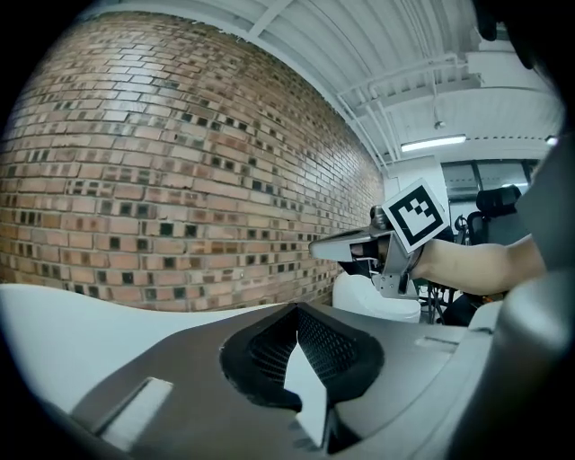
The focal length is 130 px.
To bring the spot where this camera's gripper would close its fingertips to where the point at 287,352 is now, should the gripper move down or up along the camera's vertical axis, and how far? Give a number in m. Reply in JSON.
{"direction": "down", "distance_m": 0.042}

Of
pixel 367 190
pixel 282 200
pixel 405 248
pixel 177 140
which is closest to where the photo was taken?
pixel 405 248

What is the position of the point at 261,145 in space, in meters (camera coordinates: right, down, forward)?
(-0.147, -0.452, 0.641)

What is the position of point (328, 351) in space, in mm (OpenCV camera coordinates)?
(23, 72, 64)

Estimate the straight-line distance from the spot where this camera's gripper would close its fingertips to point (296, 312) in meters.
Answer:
0.017

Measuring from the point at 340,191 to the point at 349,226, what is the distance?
0.359 m

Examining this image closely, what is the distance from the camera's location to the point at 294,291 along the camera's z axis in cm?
78.5

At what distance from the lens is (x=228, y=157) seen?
1.736ft

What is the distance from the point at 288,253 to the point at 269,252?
13.4cm

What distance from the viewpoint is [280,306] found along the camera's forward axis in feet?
0.320

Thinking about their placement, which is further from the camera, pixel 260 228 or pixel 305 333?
pixel 260 228

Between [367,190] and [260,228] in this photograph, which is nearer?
[260,228]

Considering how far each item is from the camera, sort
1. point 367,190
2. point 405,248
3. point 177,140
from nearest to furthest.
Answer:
point 405,248 < point 177,140 < point 367,190

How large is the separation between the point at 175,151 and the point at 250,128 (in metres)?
0.380

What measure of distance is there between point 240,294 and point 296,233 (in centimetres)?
44.5

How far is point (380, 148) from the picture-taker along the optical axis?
2.387 metres

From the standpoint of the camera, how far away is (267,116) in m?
0.656

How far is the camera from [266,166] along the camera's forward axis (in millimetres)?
661

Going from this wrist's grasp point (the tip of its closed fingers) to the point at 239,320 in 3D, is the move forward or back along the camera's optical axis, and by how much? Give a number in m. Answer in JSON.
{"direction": "back", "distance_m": 0.034}

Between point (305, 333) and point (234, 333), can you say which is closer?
point (234, 333)

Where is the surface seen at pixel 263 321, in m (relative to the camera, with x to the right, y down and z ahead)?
(-0.017, 0.057, 0.076)

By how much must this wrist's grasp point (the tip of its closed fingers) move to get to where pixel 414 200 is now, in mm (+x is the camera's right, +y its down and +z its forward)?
(132, -87, 10)

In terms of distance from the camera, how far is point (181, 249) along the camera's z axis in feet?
1.371

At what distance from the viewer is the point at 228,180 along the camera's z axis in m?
0.535

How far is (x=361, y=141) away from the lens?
1879 mm

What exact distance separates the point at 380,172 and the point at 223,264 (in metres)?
3.551

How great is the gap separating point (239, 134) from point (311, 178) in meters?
0.538
